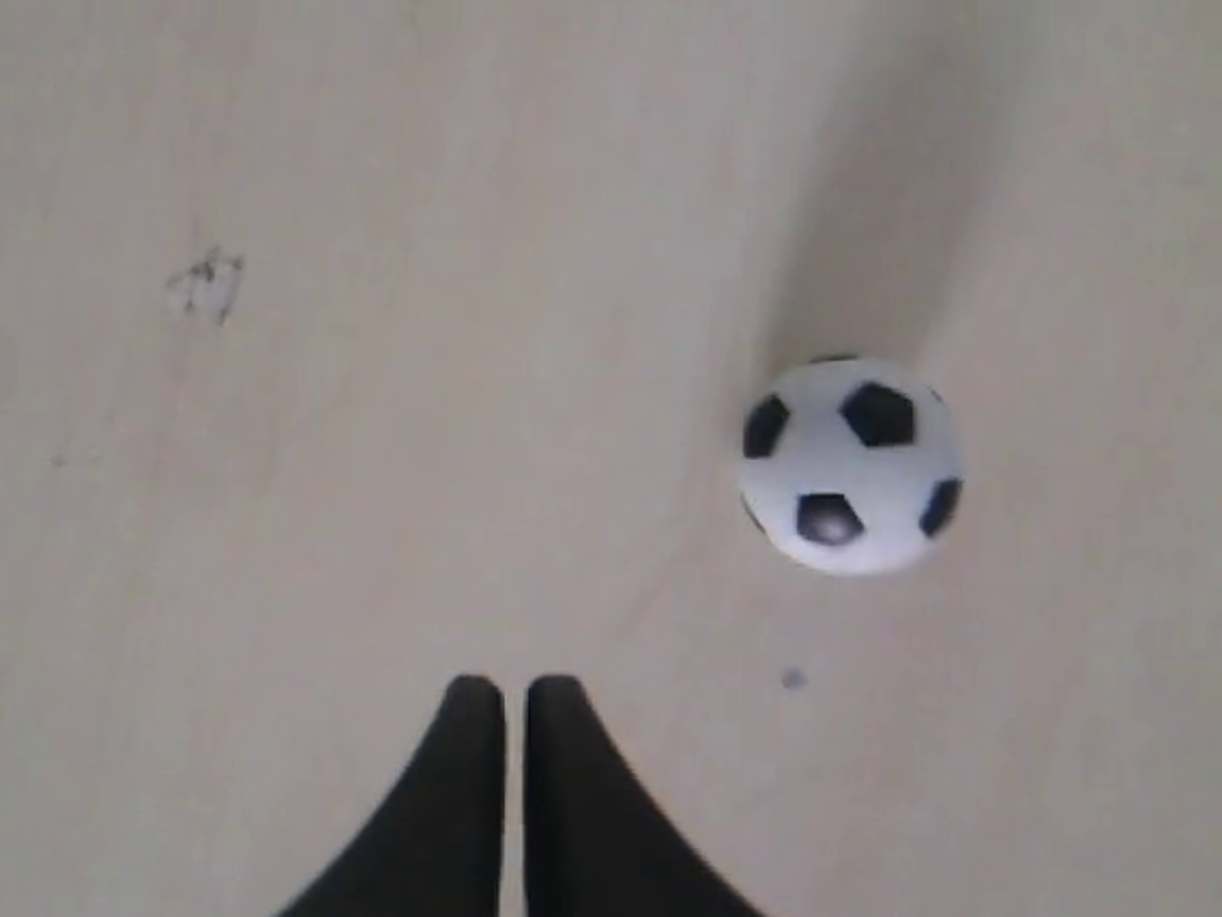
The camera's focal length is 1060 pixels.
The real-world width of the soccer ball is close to 3.3 centimeters.
